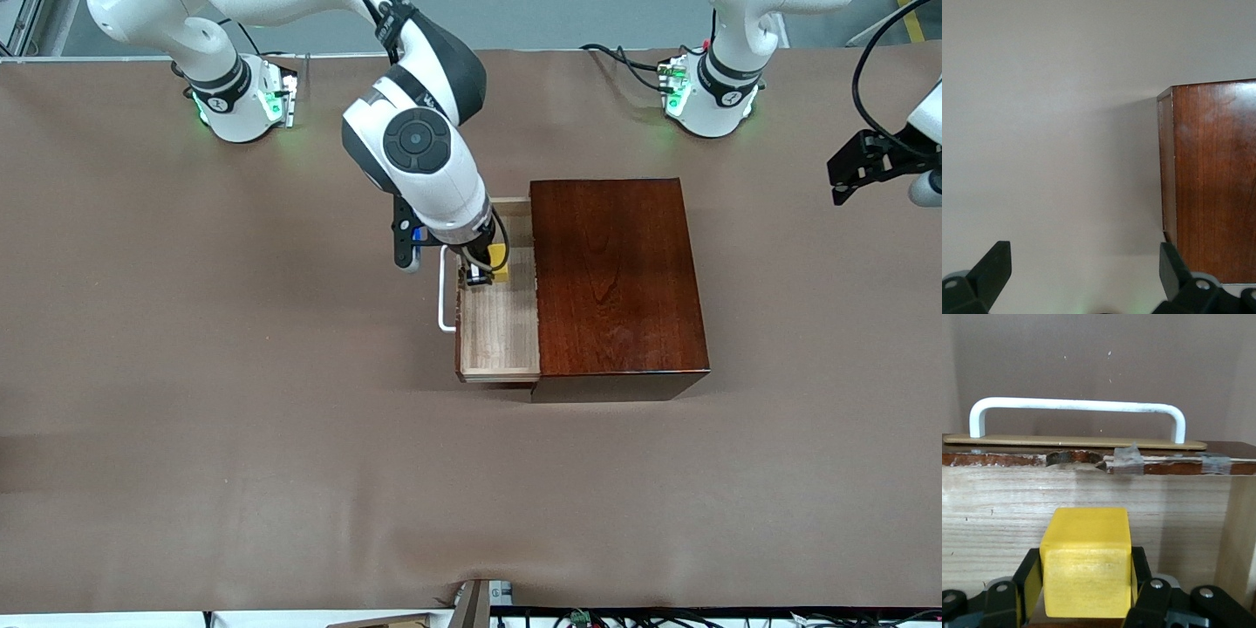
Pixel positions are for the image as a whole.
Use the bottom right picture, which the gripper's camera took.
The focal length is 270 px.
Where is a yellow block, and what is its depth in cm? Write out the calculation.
Pixel: (1086, 562)
Edges: (1041, 562), (1133, 562)
Span in the image = 1133 - 1041 = 92 px
True span ~ 5.0 cm
Depth = focal length * true span / span in the image = 270 * 5.0 / 92 = 14.7 cm
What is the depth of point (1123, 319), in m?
0.319
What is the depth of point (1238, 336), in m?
0.336
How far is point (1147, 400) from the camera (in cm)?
35.2
